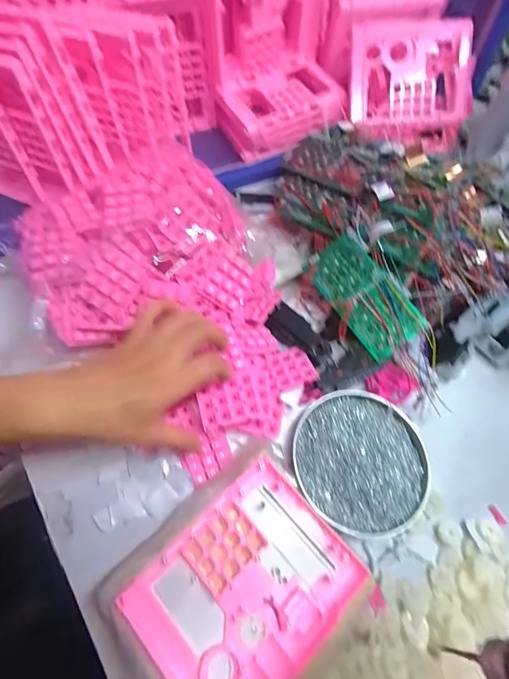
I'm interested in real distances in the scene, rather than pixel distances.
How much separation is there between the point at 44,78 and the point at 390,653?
2.028 feet

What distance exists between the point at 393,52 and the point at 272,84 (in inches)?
6.71

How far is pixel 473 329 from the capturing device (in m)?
0.406

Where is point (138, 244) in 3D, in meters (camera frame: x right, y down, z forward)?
(-0.118, -0.096, 0.370)

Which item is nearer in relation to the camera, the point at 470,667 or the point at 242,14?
the point at 470,667

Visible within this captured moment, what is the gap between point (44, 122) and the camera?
389 mm

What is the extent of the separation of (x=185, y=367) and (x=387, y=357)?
221 mm

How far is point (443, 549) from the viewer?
13.86 inches

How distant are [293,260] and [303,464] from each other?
0.831ft

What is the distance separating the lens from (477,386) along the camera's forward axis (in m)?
0.441

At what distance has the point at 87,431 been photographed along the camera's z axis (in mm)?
284

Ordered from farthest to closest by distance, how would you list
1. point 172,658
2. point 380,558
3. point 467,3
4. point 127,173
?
point 467,3
point 127,173
point 380,558
point 172,658

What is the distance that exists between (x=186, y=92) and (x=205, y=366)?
43.4cm

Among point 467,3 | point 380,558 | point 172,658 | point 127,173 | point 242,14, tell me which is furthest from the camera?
point 467,3

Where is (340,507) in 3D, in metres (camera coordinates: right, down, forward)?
(0.084, 0.163, 0.353)

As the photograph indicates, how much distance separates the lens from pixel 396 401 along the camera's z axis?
407mm

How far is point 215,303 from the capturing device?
389mm

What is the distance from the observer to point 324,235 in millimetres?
454

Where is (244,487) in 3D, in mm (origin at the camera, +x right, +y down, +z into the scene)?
(-9, 134, 331)

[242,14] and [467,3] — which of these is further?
[467,3]

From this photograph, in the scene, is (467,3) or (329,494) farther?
(467,3)

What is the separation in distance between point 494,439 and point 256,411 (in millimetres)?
286

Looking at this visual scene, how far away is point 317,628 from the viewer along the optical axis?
0.943ft
